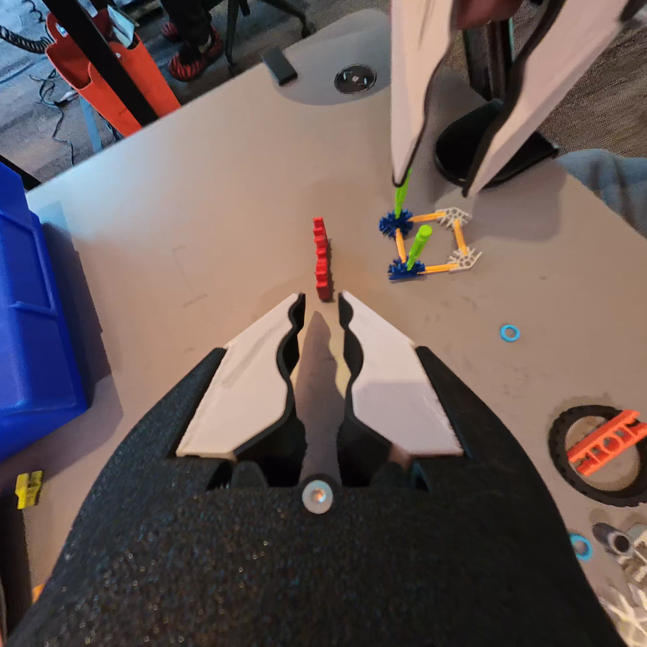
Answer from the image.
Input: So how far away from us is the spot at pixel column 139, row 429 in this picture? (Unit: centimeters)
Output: 6.7
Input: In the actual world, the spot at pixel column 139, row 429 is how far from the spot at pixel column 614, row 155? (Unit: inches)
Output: 22.4
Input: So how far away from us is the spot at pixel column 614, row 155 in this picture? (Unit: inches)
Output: 13.9
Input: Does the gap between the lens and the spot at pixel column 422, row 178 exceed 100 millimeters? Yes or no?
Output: Yes
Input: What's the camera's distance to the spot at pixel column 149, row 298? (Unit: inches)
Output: 7.9
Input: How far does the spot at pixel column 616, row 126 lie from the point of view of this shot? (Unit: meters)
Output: 0.981
